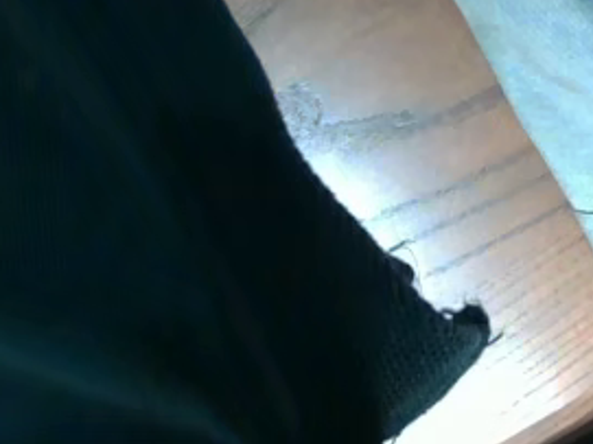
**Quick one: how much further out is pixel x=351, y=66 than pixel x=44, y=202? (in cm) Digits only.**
2.5

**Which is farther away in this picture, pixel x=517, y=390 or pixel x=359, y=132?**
pixel x=517, y=390

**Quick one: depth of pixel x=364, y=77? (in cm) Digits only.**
19.0

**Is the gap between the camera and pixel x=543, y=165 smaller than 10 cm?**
no

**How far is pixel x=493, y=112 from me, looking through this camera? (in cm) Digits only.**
20.4

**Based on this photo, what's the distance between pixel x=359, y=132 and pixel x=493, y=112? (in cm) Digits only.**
4.0

